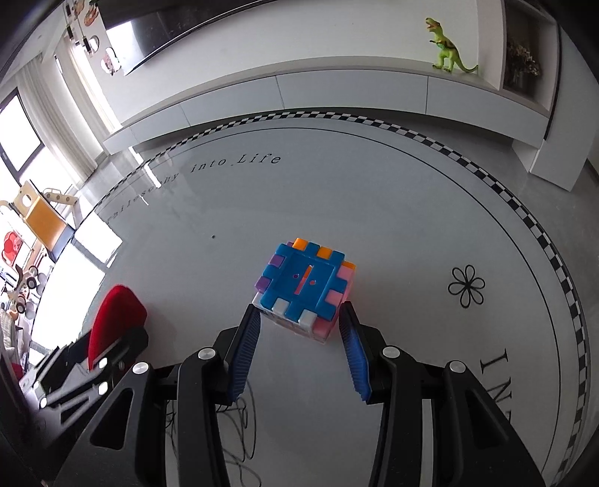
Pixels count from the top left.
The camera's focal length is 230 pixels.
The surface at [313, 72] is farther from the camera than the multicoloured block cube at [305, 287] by 25.2 inches.
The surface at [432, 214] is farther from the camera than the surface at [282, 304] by 2.6 inches.
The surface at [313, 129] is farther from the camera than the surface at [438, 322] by 6.0 inches.
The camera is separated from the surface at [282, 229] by 7.2 inches.
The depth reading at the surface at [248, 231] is 7.5 inches.
